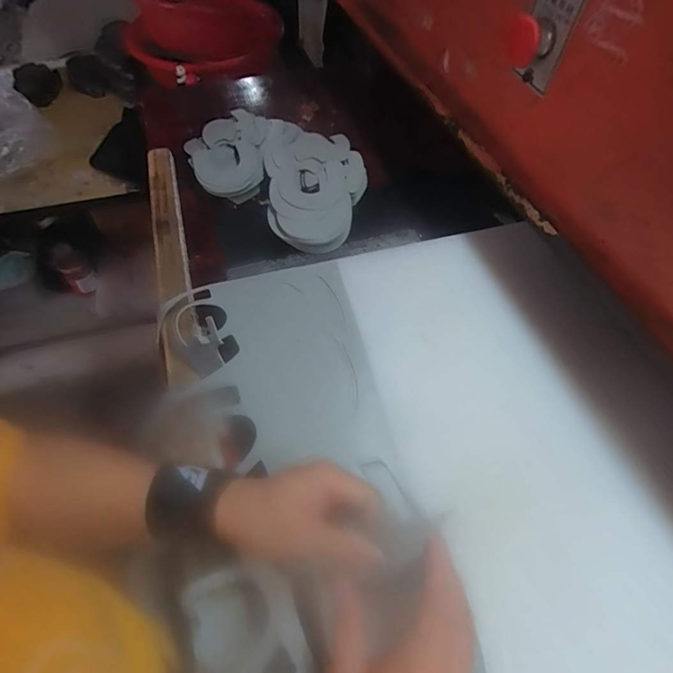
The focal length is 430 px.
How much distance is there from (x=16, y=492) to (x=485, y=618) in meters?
0.390

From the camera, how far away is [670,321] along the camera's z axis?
359mm

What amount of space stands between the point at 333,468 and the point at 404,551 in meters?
0.065

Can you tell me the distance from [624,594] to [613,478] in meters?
0.103

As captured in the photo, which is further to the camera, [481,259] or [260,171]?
[260,171]

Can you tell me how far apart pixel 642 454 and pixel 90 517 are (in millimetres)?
518

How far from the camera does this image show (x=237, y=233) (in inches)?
22.13

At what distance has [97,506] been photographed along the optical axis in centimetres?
29.1

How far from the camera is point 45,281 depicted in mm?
1226

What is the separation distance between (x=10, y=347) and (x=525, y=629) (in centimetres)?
147.2

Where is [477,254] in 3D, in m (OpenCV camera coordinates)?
(0.162, -0.096, 0.501)

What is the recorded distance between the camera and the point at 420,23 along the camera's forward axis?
0.575 m

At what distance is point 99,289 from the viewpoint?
1.299 metres

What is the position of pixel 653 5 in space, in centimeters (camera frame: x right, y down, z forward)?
(22.4, -23.5, 30.8)

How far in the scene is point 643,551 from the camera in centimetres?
42.7

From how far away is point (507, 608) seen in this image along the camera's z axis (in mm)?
399

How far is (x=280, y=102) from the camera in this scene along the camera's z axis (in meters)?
0.852

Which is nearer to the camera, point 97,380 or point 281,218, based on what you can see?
point 281,218

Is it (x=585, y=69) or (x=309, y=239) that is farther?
(x=309, y=239)

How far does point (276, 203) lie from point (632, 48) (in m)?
0.377

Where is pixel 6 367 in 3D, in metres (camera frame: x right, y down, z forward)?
(-1.029, 0.093, 1.277)

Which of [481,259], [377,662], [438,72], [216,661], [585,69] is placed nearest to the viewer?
[377,662]

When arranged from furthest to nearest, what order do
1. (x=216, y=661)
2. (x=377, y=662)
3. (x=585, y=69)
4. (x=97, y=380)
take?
(x=97, y=380)
(x=585, y=69)
(x=216, y=661)
(x=377, y=662)
